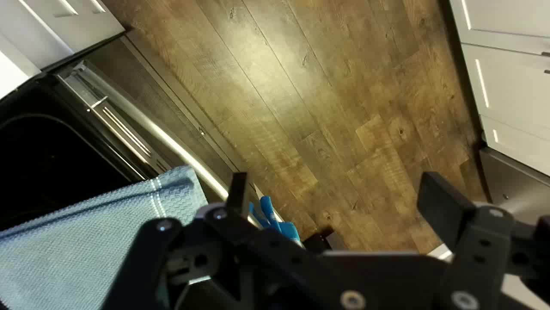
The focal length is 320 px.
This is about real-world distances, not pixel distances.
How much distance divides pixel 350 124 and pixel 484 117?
787 millimetres

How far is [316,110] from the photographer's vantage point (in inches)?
63.22

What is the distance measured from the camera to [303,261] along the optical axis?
84 millimetres

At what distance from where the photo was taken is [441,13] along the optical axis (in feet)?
5.059

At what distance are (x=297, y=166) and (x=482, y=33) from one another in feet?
3.464

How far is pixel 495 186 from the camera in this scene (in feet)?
6.704

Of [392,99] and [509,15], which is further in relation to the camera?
[392,99]

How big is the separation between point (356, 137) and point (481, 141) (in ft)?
2.892

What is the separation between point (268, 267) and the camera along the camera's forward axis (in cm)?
8.4

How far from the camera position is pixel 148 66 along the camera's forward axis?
3.308 ft

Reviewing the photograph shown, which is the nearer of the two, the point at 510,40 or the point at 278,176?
the point at 510,40

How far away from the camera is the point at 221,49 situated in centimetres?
134.0

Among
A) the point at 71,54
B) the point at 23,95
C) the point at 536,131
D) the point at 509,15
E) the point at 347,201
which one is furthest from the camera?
the point at 347,201

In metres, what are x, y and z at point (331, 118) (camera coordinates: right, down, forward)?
(0.284, -0.196, 1.650)

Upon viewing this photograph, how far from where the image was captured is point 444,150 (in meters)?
1.945

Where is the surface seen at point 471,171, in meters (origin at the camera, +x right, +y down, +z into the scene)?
(1.291, 0.106, 2.096)

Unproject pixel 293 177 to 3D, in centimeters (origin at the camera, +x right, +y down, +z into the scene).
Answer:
(9.3, 12.2, 174.1)

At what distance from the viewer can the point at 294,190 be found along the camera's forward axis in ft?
5.833

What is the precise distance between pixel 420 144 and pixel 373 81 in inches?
21.36

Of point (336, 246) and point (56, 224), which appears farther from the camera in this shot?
point (336, 246)

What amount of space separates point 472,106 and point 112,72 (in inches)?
74.72

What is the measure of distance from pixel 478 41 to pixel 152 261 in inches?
70.20

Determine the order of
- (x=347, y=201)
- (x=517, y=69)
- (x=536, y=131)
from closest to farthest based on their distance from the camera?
(x=517, y=69) < (x=536, y=131) < (x=347, y=201)
